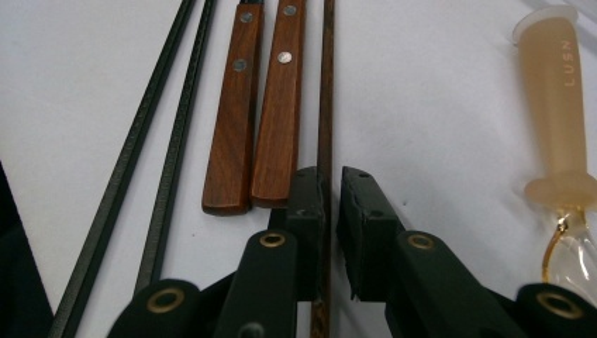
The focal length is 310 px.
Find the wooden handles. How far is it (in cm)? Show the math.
Location: (278, 106)
Opposite edges: (263, 100), (298, 105)
Apparent span = sqrt((298 - 263)^2 + (105 - 100)^2) = 35 px
True span ≈ 1.4 cm
Depth = focal length * true span / apparent span = 310 * 1.4 / 35 = 12.4 cm
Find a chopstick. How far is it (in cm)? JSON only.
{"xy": [325, 85], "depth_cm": 13.1}
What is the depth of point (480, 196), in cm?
10.9
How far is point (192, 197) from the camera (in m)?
0.115
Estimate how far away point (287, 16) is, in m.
0.135
